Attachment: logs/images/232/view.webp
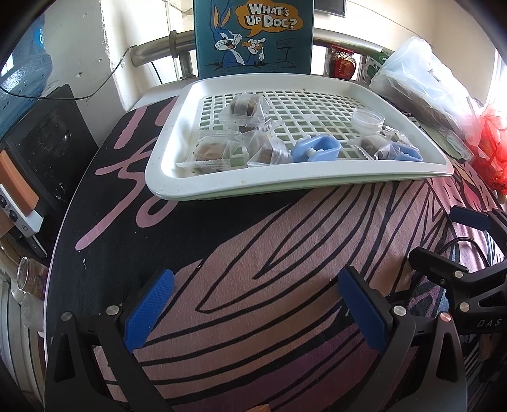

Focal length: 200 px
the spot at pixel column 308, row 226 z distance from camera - 0.134 m
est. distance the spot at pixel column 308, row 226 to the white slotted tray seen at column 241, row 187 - 0.058 m
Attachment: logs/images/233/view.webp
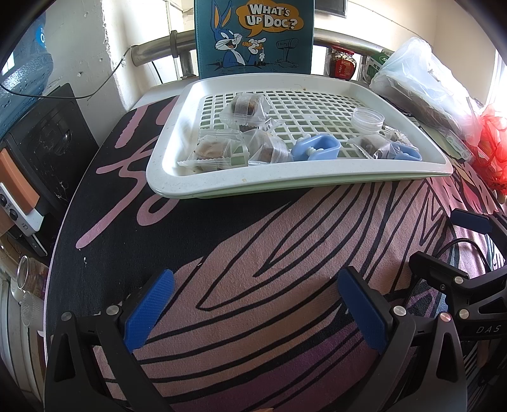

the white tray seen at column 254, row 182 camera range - 0.109 m
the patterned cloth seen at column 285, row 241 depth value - 0.128 m
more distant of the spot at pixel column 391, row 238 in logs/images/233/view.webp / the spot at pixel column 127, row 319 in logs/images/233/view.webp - The spot at pixel column 391, row 238 in logs/images/233/view.webp
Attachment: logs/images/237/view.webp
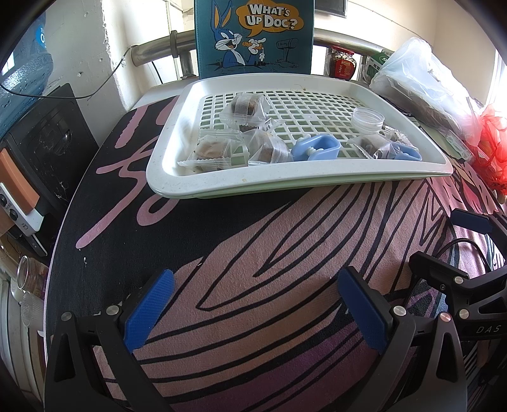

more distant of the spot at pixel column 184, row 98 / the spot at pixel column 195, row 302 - The spot at pixel column 184, row 98
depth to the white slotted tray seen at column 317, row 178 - 0.113 m
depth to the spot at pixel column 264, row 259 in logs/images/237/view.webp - 0.120 m
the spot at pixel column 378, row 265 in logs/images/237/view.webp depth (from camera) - 0.114 m
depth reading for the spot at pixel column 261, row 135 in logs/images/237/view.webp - 0.143 m
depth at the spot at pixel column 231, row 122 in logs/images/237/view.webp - 0.159 m
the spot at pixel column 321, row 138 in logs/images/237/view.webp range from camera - 0.145 m
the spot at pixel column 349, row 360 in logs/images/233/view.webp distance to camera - 0.078 m
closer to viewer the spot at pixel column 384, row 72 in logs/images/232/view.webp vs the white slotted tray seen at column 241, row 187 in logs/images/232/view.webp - The white slotted tray seen at column 241, row 187 in logs/images/232/view.webp
